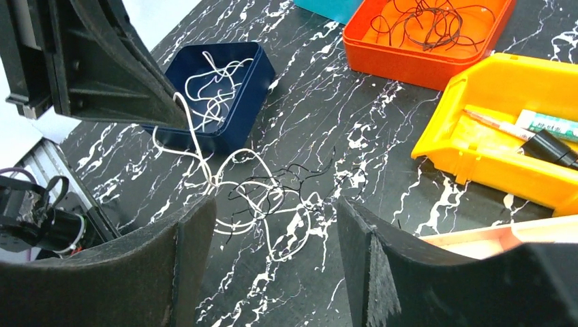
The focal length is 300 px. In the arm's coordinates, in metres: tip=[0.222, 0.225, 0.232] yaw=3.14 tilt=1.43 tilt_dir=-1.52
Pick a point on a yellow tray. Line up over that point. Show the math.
Yellow tray: pixel (510, 83)
Going straight down, the gripper lands at: (350, 278)
Gap right in the image ≈ 0.204 m
Gap up in the image ≈ 0.173 m
Image right, in the arm's axes = (cos(yaw), sin(yaw)) = (cos(3.14), sin(3.14)) = (-1.000, 0.002)
Image up, in the arm's axes = (-sin(yaw), cos(yaw)) = (-0.002, -1.000)
Move = gap right × image right + gap up × image up = 0.204 × (-1.000, 0.002) + 0.173 × (-0.002, -1.000) = (-0.204, -0.173) m
Target = tip + move = (0.222, 0.225) + (-0.204, -0.173) = (0.018, 0.052) m
Length of the move = √((-0.204)² + (-0.173)²) = 0.267 m
Lined up to begin with (within 0.02 m)? 0.267 ≥ 0.02, so no
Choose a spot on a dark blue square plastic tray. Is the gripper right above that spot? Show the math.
Dark blue square plastic tray: pixel (221, 139)
Going straight down, the gripper lands at: (350, 278)
Gap right in the image ≈ -0.153 m
Gap up in the image ≈ 0.196 m
Image right, in the arm's axes = (cos(yaw), sin(yaw)) = (cos(3.14), sin(3.14)) = (-1.000, 0.002)
Image up, in the arm's axes = (-sin(yaw), cos(yaw)) = (-0.002, -1.000)
Move = gap right × image right + gap up × image up = -0.153 × (-1.000, 0.002) + 0.196 × (-0.002, -1.000) = (0.153, -0.196) m
Target = tip + move = (0.222, 0.225) + (0.153, -0.196) = (0.375, 0.029) m
Length of the move = √(0.153² + (-0.196)²) = 0.249 m
Lined up (within 0.02 m)? 0.249 ≥ 0.02, so no
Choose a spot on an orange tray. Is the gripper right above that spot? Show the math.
Orange tray: pixel (398, 61)
Going straight down, the gripper lands at: (350, 278)
Gap right in the image ≈ 0.104 m
Gap up in the image ≈ 0.258 m
Image right, in the arm's axes = (cos(yaw), sin(yaw)) = (cos(3.14), sin(3.14)) = (-1.000, 0.002)
Image up, in the arm's axes = (-sin(yaw), cos(yaw)) = (-0.002, -1.000)
Move = gap right × image right + gap up × image up = 0.104 × (-1.000, 0.002) + 0.258 × (-0.002, -1.000) = (-0.105, -0.258) m
Target = tip + move = (0.222, 0.225) + (-0.105, -0.258) = (0.117, -0.033) m
Length of the move = √((-0.105)² + (-0.258)²) = 0.279 m
Lined up (within 0.02 m)? 0.279 ≥ 0.02, so no
